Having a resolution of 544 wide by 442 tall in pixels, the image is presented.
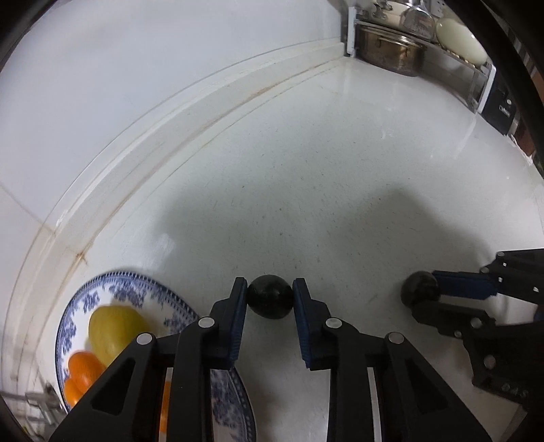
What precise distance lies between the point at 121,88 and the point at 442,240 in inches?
13.11

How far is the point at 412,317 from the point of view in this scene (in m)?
0.112

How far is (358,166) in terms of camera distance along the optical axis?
0.183 meters

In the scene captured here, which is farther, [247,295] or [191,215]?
[191,215]

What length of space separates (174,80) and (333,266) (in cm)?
25.1

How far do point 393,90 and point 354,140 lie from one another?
238 millimetres

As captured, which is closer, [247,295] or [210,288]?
[247,295]

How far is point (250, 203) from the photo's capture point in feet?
0.567

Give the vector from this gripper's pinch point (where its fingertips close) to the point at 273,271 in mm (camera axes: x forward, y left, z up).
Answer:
(12, -3, 7)

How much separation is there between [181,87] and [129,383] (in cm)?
26.9

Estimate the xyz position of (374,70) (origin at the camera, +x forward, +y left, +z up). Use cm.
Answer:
(33.9, -25.0, 38.0)

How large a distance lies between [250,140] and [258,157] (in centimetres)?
3.3

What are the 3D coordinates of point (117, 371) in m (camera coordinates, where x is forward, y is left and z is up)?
(0.044, 0.051, -0.047)

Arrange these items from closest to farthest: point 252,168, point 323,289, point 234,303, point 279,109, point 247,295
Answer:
point 234,303
point 247,295
point 323,289
point 252,168
point 279,109

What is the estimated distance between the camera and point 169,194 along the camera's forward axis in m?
0.190

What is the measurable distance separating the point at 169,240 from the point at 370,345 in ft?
0.534

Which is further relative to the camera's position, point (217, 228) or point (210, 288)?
point (217, 228)

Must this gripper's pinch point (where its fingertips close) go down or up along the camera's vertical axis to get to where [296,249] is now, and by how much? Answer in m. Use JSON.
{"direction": "up", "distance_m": 0.021}

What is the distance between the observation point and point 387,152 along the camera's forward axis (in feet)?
0.627

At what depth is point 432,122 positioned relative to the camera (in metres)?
0.225

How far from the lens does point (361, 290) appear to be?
0.128 meters

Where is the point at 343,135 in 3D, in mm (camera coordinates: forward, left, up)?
(209, -85, 109)

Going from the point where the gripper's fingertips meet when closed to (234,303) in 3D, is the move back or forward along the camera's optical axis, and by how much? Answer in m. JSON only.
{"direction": "back", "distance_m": 0.040}

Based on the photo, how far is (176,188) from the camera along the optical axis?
193 millimetres

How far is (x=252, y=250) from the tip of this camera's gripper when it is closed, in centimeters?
3.2

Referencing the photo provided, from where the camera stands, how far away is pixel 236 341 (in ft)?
0.248

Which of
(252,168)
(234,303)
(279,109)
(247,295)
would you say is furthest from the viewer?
(279,109)
